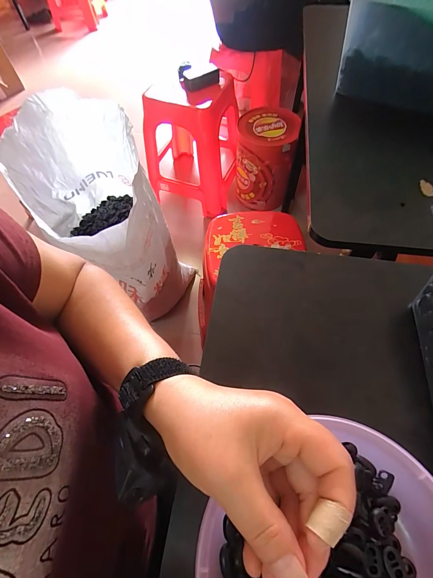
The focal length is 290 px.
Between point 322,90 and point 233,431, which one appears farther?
point 322,90

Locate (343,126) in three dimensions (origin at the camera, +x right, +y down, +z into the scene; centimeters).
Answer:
(24.8, -31.7, 57.4)

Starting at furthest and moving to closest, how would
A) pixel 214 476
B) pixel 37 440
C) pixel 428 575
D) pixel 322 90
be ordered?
pixel 322 90 → pixel 428 575 → pixel 37 440 → pixel 214 476

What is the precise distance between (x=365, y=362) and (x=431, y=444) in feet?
0.303

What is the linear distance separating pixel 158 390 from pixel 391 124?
24.08 inches

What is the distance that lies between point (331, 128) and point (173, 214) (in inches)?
33.99

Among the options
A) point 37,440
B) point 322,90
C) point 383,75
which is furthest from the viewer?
point 322,90

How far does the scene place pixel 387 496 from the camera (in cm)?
24.1

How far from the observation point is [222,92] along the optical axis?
3.368 ft

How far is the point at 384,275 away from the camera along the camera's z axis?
0.359 metres

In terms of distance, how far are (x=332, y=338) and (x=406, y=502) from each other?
15.1 cm

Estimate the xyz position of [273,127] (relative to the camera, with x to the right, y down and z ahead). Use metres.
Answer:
(0.215, -0.614, 1.113)

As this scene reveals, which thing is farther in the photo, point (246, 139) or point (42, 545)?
point (246, 139)

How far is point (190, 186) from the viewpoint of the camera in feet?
4.029

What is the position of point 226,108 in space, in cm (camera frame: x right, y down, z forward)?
(3.9, -68.5, 111.2)

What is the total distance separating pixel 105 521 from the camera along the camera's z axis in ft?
0.953

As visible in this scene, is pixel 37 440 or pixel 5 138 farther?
pixel 5 138

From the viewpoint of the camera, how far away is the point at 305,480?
0.177 metres

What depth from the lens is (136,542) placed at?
29.0 cm

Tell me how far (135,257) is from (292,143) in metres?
0.807

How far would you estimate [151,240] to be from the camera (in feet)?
2.072

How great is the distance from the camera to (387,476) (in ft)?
0.800

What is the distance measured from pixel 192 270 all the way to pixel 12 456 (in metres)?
1.001
